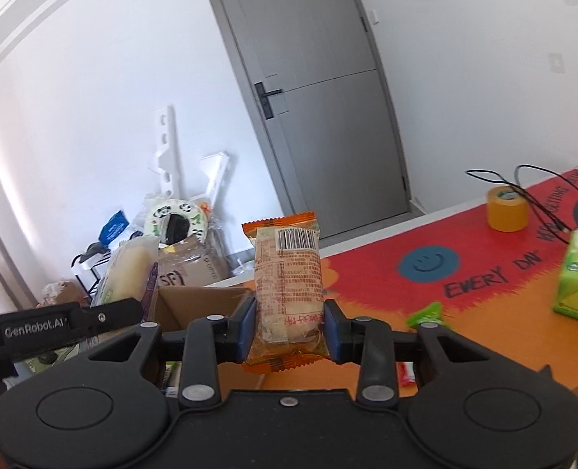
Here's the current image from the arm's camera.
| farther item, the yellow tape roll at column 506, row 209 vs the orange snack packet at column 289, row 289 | the yellow tape roll |
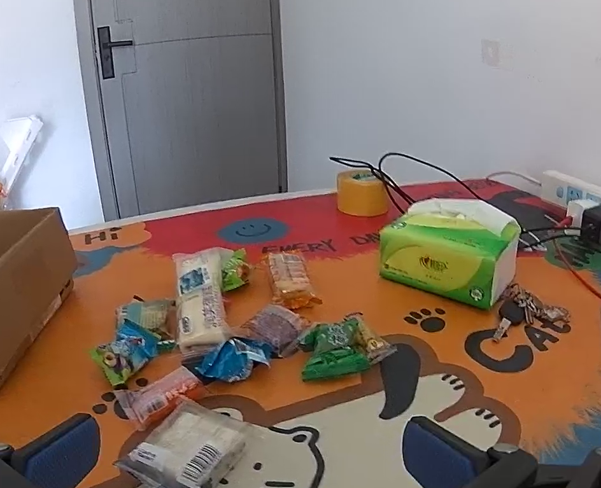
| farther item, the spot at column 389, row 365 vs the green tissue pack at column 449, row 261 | the green tissue pack at column 449, row 261 |
